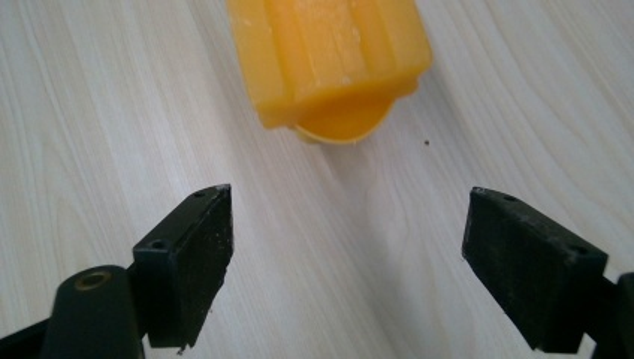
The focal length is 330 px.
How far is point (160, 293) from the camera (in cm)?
6.6
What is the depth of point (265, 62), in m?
0.12
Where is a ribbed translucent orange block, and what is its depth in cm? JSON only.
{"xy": [335, 54], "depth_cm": 12.1}
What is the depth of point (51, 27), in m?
0.22
